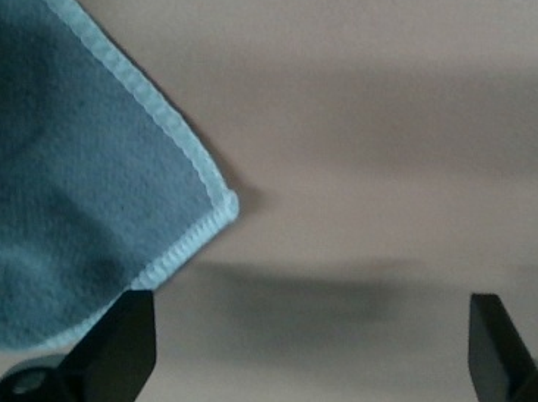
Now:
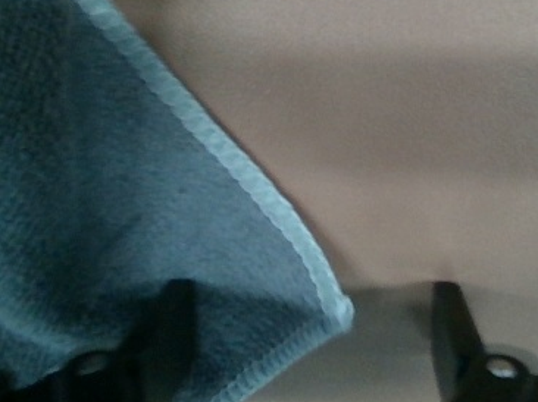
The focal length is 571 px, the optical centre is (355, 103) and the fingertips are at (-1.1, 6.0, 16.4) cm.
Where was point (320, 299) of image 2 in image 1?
[210, 197]
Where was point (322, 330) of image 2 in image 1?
[212, 222]
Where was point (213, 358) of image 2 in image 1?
[117, 260]
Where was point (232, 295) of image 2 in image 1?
[130, 201]
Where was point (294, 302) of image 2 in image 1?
[187, 204]
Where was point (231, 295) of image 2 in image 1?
[129, 201]
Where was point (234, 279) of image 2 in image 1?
[131, 186]
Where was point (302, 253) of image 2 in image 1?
[191, 157]
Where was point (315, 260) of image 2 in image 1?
[203, 163]
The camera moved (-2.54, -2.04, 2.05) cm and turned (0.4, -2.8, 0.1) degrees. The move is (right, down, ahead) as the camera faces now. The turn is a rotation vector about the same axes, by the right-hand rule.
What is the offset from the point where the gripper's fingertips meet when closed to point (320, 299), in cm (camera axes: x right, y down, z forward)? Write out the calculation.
Same point in image 1: (210, 197)
Lens distortion: small
With the camera's turn undone = (210, 197) rotated by (-0.4, 2.8, -0.1) degrees = (239, 200)
Disparity in y = 200 − 299 = -99 px
Pixels from centre = 200 − 103 = 97 px
Depth = (focal length × move down − pixels from centre × move ahead) ÷ disparity = (571 × (-2.04) − 97 × 2.05) ÷ (-99) = (-1164.84 − 198.85) ÷ (-99) = -1363.69 ÷ (-99) = 13.8 cm
Right of the camera = (x − centre x) × depth ÷ focal length = (320 − 355) × 13.8 ÷ 571 = -0.8 cm
Down from the camera = (y − centre y) × depth ÷ focal length = (299 − 103) × 13.8 ÷ 571 = 4.7 cm
Offset = (right, down, depth) − fingertips = (-0.8, 4.7, 13.8) − (-1.1, 6.0, 16.4) = (0.3, -1.3, -2.6) cm
Between the fingers? maybe
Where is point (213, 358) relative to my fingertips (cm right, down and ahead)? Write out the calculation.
Same point in image 1: (117, 260)
Lens distortion: small
With the camera's turn undone = (117, 260) rotated by (-0.4, 2.8, -0.1) degrees = (149, 262)
Disparity in y = 262 − 358 = -96 px
Pixels from centre = 262 − 103 = 159 px
Depth = (focal length × move down − pixels from centre × move ahead) ÷ disparity = (571 × (-2.04) − 159 × 2.05) ÷ (-96) = (-1164.84 − 325.95) ÷ (-96) = -1490.79 ÷ (-96) = 15.5 cm
Right of the camera = (x − centre x) × depth ÷ focal length = (213 − 355) × 15.5 ÷ 571 = -3.9 cm
Down from the camera = (y − centre y) × depth ÷ focal length = (358 − 103) × 15.5 ÷ 571 = 6.9 cm
Offset = (right, down, depth) − fingertips = (-3.9, 6.9, 15.5) − (-1.1, 6.0, 16.4) = (-2.8, 0.9, -0.9) cm
Between the fingers? maybe
